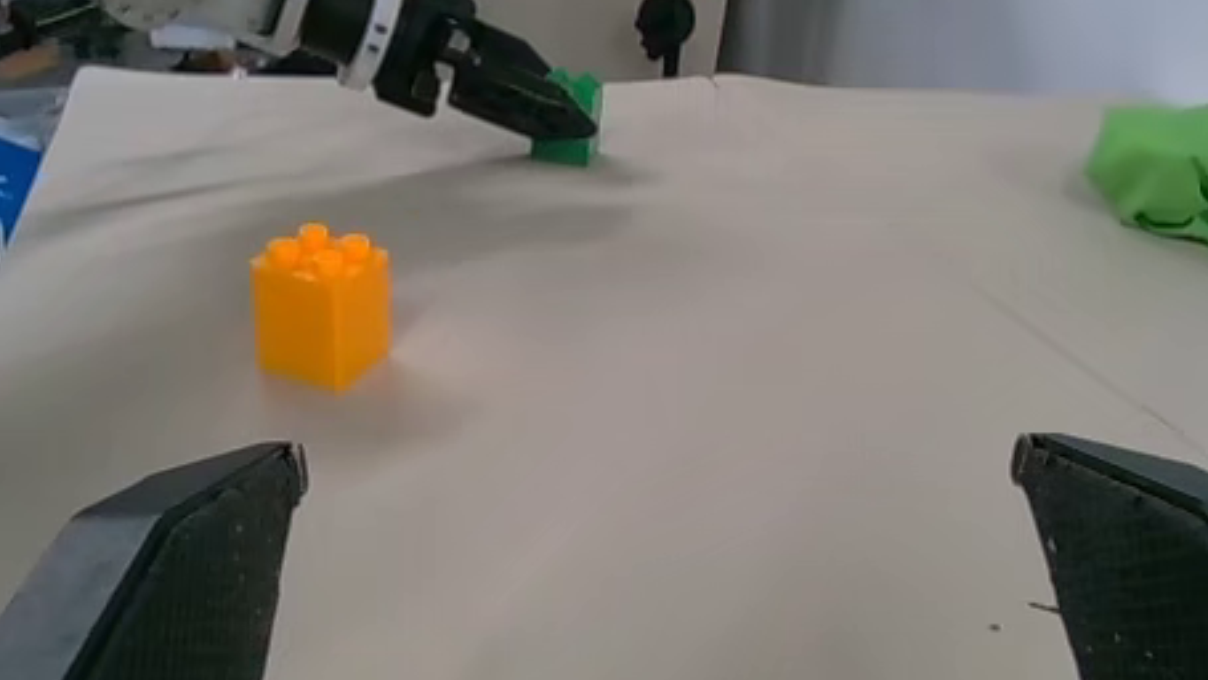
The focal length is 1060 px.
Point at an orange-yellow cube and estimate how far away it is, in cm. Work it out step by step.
Location: (322, 285)
Edges: (317, 223), (327, 385)
Span in the image = sqrt((327 - 317)^2 + (385 - 223)^2) = 162 px
Actual span ≈ 5.3 cm
Depth = focal length * actual span / span in the image = 1060 * 5.3 / 162 = 34.7 cm
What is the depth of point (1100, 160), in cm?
57.7
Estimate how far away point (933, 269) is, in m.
0.487
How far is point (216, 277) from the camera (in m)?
0.400
